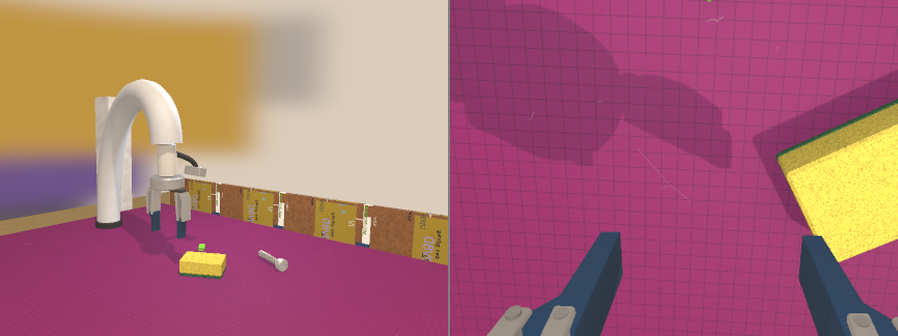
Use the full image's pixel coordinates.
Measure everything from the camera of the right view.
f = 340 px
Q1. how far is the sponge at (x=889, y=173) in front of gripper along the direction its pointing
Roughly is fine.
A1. about 0.04 meters

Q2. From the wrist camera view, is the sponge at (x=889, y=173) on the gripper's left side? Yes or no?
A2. no

